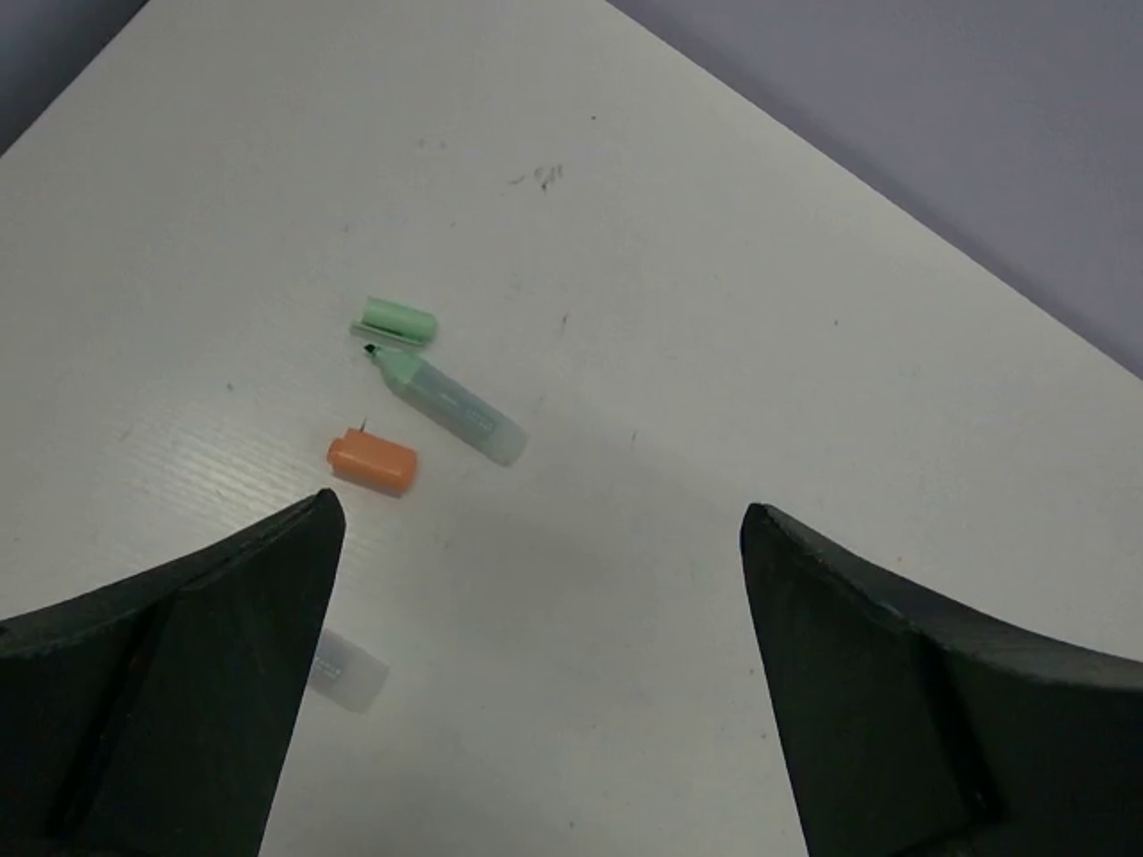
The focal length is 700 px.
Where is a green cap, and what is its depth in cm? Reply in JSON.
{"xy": [397, 320], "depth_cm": 38.7}
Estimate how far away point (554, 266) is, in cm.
45.5
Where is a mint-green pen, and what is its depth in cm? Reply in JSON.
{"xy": [447, 402], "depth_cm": 39.9}
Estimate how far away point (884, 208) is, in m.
0.589
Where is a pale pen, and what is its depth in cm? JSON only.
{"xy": [349, 672], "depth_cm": 34.9}
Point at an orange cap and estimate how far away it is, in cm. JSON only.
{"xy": [372, 461], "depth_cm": 36.5}
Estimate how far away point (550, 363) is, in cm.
43.7
